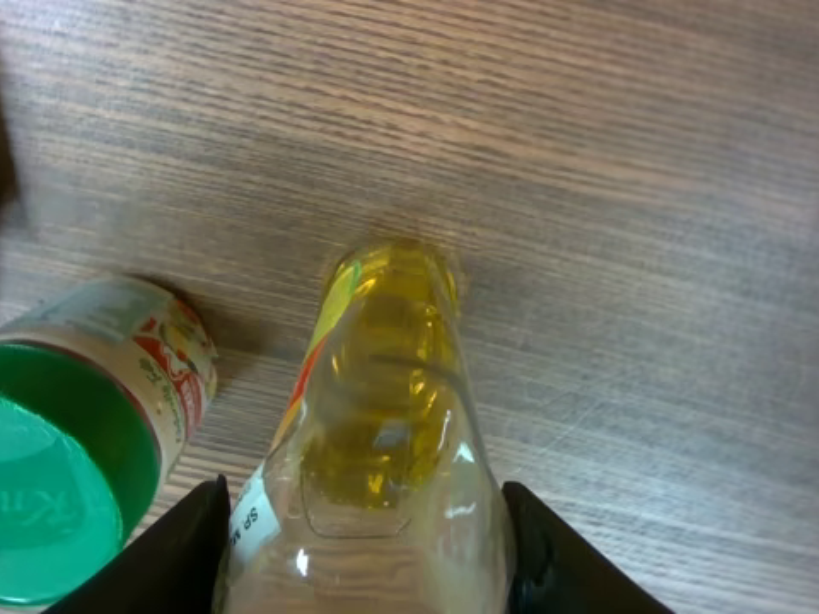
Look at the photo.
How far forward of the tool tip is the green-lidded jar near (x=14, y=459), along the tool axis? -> 2.8 cm more.
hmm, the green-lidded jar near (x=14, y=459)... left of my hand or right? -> Should be left.
